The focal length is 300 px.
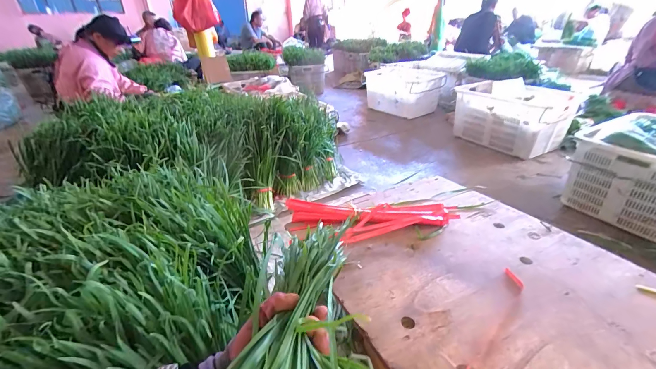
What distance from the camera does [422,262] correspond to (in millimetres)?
586

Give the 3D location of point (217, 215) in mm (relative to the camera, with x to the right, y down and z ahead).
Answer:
(-279, 78, 754)

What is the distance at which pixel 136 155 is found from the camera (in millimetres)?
1171

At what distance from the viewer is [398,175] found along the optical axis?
1.871 meters

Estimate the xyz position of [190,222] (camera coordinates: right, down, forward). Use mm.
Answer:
(-328, 90, 713)

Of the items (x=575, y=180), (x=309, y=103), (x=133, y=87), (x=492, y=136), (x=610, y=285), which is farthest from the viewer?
(x=133, y=87)

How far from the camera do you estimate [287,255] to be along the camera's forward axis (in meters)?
0.474

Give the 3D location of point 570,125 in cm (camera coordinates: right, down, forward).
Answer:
(161.8, -39.0, 199.1)

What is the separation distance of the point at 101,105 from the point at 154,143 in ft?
2.039

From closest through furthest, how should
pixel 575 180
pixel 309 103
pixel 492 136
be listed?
pixel 575 180 < pixel 309 103 < pixel 492 136

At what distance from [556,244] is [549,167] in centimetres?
153.6

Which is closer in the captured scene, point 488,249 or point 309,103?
point 488,249

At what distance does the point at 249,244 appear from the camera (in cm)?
81.3

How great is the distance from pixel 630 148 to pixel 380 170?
112.7 centimetres

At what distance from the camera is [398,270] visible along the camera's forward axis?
0.568 metres

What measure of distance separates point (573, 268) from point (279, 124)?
1.272 m

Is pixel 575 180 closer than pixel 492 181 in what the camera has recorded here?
Yes

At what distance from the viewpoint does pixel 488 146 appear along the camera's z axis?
2.088 meters

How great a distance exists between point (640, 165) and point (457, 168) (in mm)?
847

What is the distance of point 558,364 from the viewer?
404 mm

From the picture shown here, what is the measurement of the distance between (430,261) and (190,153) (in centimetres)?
106.1

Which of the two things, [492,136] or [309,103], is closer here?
[309,103]

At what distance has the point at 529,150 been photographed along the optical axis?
1.904 m
